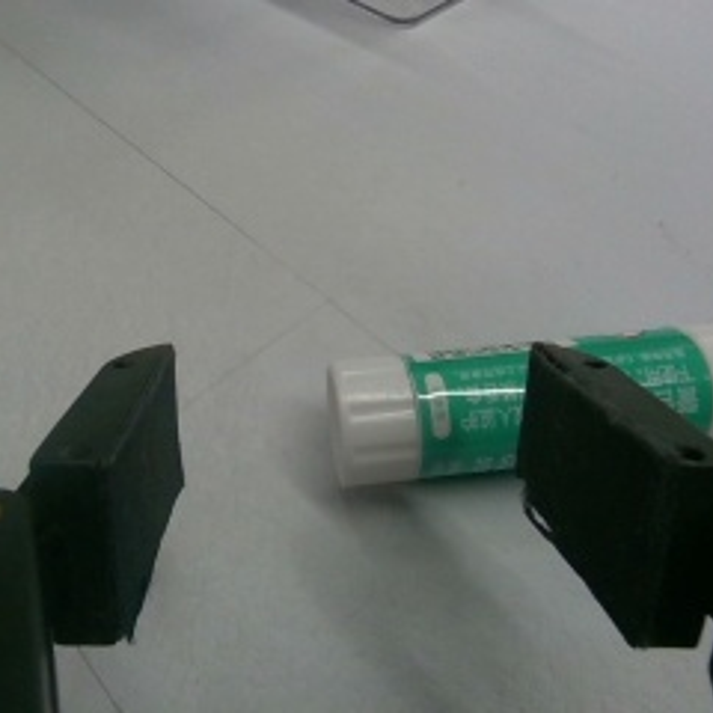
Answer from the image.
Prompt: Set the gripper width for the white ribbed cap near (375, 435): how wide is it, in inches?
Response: about 0.7 in

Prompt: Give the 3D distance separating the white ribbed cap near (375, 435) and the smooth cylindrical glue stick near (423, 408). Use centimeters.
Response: about 1.0 cm

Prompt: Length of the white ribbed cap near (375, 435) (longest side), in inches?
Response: about 0.9 in

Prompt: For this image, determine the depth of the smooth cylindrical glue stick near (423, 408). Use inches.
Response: about 4.8 in

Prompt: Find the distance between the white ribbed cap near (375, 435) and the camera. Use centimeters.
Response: about 12.1 cm

